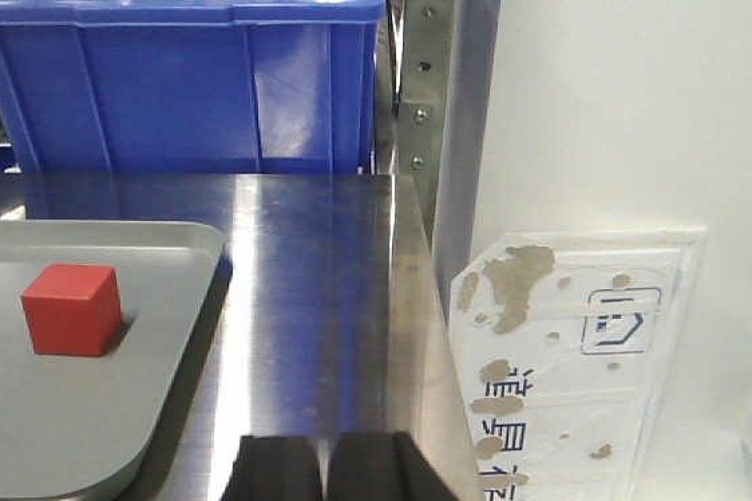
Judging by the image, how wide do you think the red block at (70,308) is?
4.6 centimetres
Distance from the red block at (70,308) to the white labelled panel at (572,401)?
77.4 centimetres
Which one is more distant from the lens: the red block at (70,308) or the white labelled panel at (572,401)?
The white labelled panel
